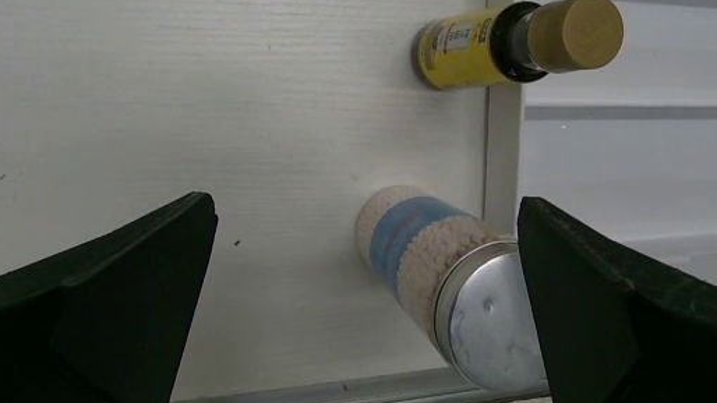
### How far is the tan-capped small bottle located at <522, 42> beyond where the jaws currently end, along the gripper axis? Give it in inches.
3.8 inches from the fingertips.

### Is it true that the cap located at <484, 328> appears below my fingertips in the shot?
Yes.

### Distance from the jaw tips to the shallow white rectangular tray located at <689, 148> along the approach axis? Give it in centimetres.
About 17.5 centimetres.

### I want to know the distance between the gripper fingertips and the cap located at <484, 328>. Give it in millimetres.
My estimate: 87 millimetres.

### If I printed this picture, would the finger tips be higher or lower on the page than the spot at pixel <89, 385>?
The finger tips are higher in the picture.

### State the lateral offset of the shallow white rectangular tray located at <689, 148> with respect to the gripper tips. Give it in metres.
Estimate: 0.233 metres right.

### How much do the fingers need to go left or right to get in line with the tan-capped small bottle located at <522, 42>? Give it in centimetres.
Approximately 6.3 centimetres right.

